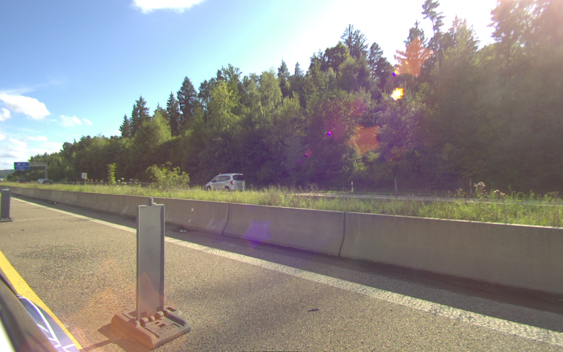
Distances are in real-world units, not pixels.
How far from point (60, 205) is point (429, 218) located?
2163 cm

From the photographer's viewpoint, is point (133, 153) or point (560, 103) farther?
point (133, 153)

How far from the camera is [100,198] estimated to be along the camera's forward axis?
14.5m

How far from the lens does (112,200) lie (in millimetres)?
13376

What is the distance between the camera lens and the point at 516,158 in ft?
63.6

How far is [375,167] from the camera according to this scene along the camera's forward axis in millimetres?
27331

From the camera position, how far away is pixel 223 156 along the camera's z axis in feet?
146

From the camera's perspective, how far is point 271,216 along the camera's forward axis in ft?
22.2

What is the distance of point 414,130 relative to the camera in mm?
25740

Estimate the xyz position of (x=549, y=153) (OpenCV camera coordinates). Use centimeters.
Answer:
(1792, -136, 1922)

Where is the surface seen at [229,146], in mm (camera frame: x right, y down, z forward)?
(-6841, -3982, 41641)

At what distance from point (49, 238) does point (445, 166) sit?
83.3ft

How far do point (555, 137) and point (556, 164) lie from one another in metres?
1.72

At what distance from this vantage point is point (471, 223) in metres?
4.20

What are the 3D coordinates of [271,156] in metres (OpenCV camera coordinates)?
(-0.79, -2.39, 38.23)

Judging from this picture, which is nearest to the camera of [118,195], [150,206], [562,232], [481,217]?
[562,232]

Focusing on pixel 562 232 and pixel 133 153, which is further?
pixel 133 153

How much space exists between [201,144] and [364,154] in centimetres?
2837

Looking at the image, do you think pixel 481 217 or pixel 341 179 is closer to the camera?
pixel 481 217

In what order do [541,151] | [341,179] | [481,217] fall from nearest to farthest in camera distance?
1. [481,217]
2. [541,151]
3. [341,179]

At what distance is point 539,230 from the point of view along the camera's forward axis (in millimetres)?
3714

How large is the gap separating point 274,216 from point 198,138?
46.1 metres

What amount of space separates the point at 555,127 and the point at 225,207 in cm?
2150
